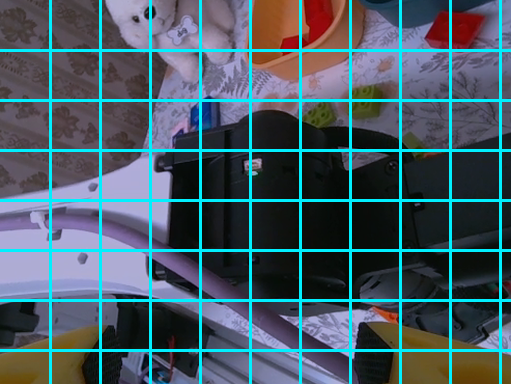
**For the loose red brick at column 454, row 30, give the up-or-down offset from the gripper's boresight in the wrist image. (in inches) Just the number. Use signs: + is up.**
1.8

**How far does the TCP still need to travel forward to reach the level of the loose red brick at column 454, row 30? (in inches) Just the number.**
14.0

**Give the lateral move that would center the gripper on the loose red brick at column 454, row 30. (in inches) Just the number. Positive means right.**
8.7

